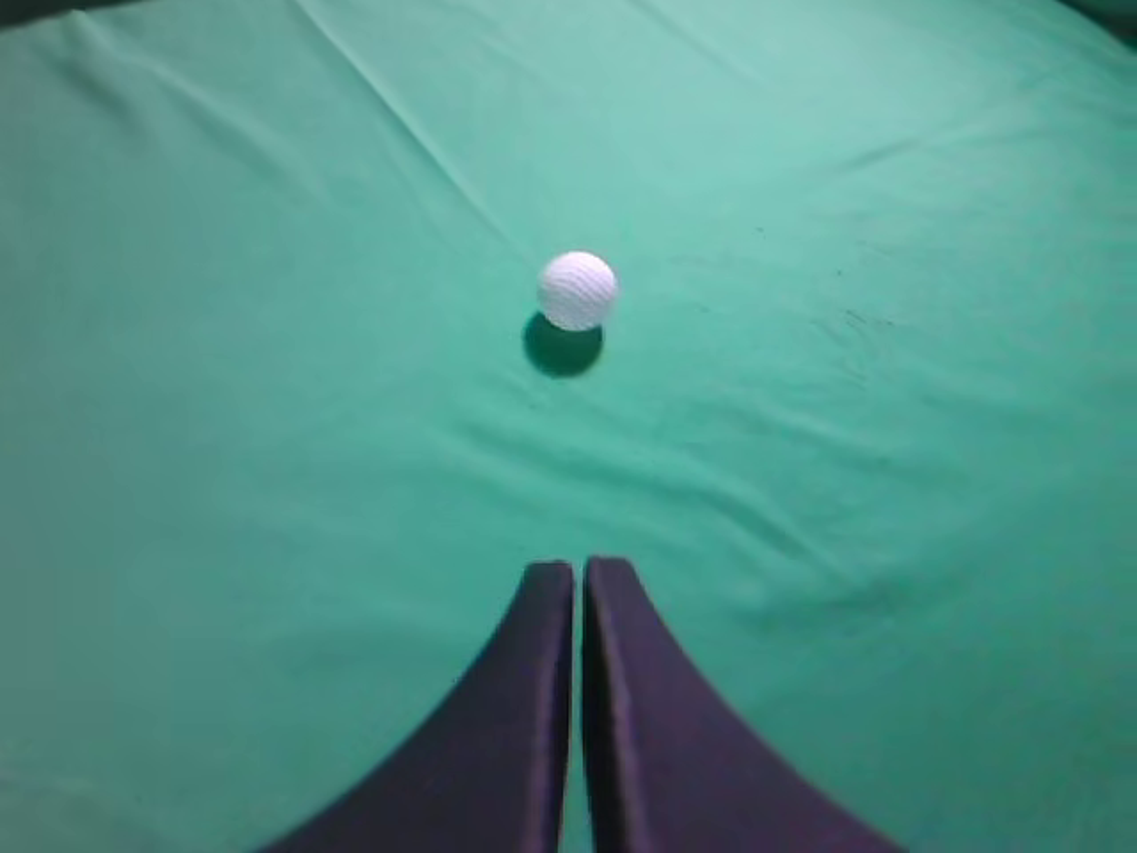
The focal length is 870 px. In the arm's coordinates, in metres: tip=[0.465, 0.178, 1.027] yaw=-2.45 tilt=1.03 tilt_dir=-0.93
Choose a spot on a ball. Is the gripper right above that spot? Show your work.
Ball: pixel (578, 283)
Where the gripper would land: below the picture
Error right in the picture ≈ 0.016 m
Error up in the picture ≈ 0.249 m
Picture right, in the arm's axes = (cos(yaw), sin(yaw)) = (cos(-2.45), sin(-2.45)) = (-0.770, -0.638)
Picture up, in the arm's axes = (-sin(yaw), cos(yaw)) = (0.638, -0.770)
Move = error right × picture right + error up × picture up = 0.016 × (-0.770, -0.638) + 0.249 × (0.638, -0.770) = (0.147, -0.202) m
Goal = tip + move = (0.465, 0.178) + (0.147, -0.202) = (0.612, -0.024) m
Length of the move = √(0.147² + (-0.202)²) = 0.250 m
Lined up (within 0.02 m)? 0.250 ≥ 0.02, so no
